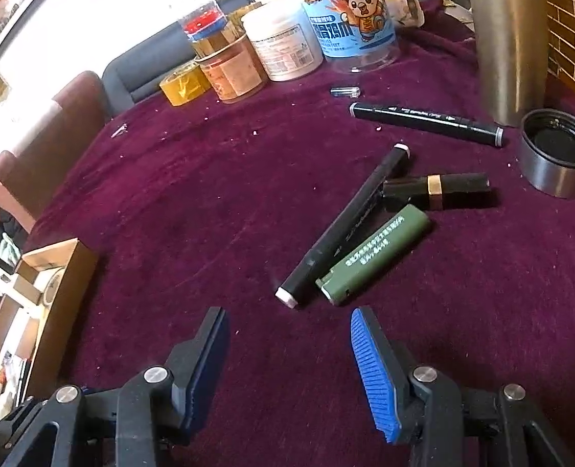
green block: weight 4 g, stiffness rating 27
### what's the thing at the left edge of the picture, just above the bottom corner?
an open cardboard box

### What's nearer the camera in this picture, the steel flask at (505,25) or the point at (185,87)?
steel flask

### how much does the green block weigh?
4 g

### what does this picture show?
a gripper over a table with a dark purple speckled cloth, where a green block and some black bars are lying, with jars and other containers around the edges.

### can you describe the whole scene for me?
a table is covered with a dark purple cloth dotted with light specks, and a green block and several dark bars lie on it right of the middle. jars and a small yellow container stand along the back, with metal containers on the right and an open cardboard box on the left. two dark gripper fingers reach in from the bottom.

